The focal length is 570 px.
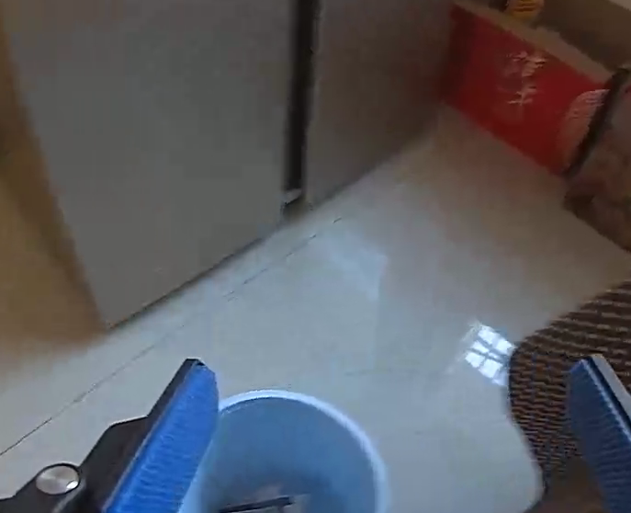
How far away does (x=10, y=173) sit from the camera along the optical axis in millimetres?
1021

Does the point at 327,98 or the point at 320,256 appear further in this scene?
the point at 320,256

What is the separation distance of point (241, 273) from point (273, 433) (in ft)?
1.443

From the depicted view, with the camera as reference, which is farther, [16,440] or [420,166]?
[420,166]

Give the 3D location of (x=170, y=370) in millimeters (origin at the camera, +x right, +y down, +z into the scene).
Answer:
(-253, 195, 950)

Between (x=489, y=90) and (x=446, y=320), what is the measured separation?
2.143ft

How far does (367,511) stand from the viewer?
0.603 metres

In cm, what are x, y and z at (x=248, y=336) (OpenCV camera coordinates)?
(-12.1, 14.1, 100.5)

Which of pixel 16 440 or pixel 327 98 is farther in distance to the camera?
pixel 327 98

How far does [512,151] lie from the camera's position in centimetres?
140.5

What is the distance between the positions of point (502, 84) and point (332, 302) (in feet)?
2.357

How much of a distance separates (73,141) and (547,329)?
0.592 m

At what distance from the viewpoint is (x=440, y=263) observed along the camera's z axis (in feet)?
3.758

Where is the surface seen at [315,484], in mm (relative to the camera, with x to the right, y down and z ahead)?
(-7, 321, 758)

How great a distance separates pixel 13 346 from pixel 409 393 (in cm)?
72.3

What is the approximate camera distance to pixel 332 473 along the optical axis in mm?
723

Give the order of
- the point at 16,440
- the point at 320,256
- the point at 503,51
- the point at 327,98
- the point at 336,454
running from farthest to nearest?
the point at 503,51 → the point at 320,256 → the point at 327,98 → the point at 16,440 → the point at 336,454

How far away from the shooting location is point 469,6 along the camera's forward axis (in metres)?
1.212

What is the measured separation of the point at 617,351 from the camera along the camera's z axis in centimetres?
32.6

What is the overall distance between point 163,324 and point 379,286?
41.5cm

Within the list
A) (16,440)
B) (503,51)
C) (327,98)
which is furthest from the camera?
(503,51)

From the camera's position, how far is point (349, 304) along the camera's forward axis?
106.6 centimetres

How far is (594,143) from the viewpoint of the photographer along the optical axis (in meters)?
1.137
